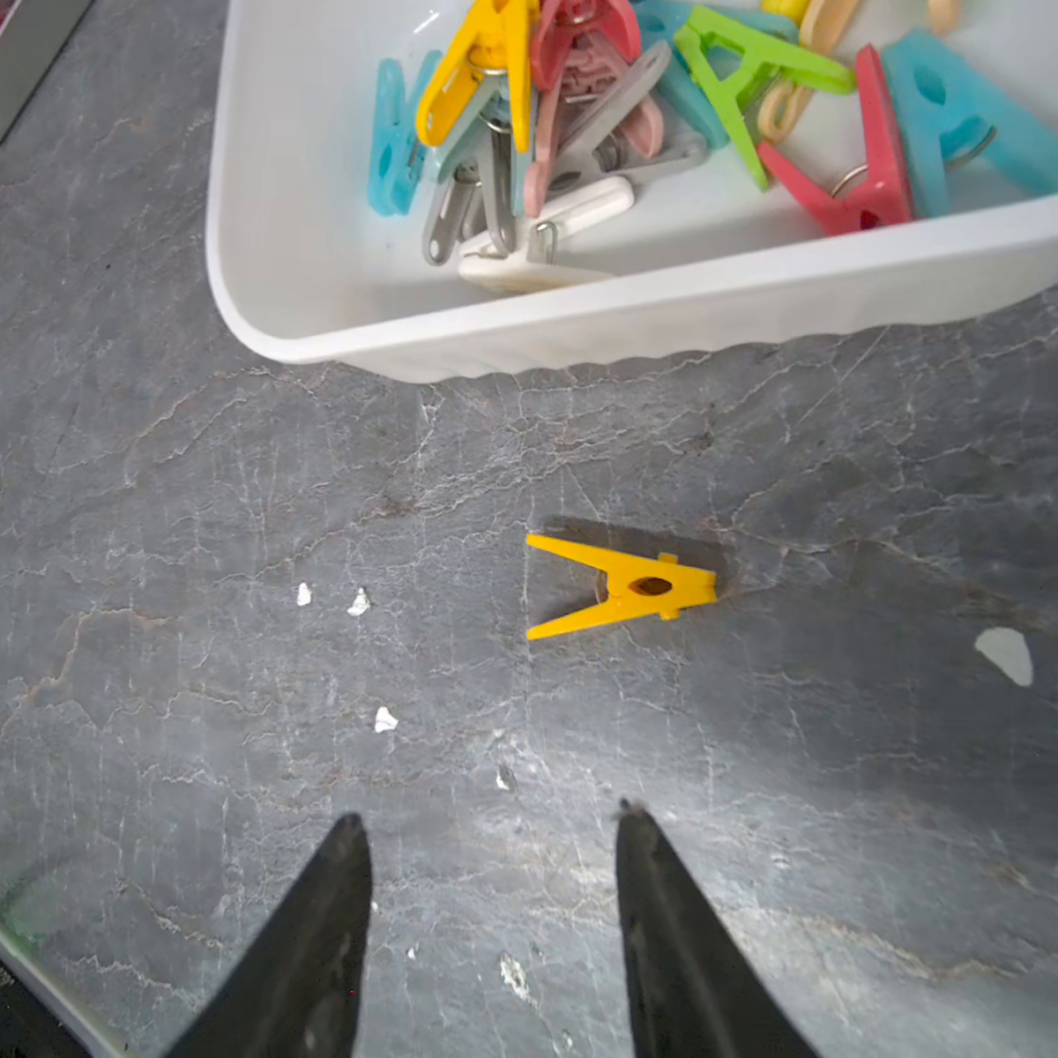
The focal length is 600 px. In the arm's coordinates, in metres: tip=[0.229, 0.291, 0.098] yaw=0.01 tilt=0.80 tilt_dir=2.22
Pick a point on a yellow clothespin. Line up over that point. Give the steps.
Yellow clothespin: at (488, 49)
Spot straight below the gripper: (646, 748)
Error right in the image ~ -0.024 m
Error up in the image ~ 0.180 m
Image right, in the arm's axes = (cos(yaw), sin(yaw)) = (cos(0.01), sin(0.01)) = (1.000, 0.010)
Image up, in the arm's axes = (-sin(yaw), cos(yaw)) = (-0.010, 1.000)
Move = error right * image right + error up * image up = -0.024 * (1.000, 0.010) + 0.180 * (-0.010, 1.000) = (-0.026, 0.180) m
Target = tip + move = (0.229, 0.291) + (-0.026, 0.180) = (0.203, 0.471) m
Length of the move = sqrt((-0.026)**2 + 0.180**2) = 0.182 m
Lined up already (within 0.02 m)? 0.182 >= 0.02, so no
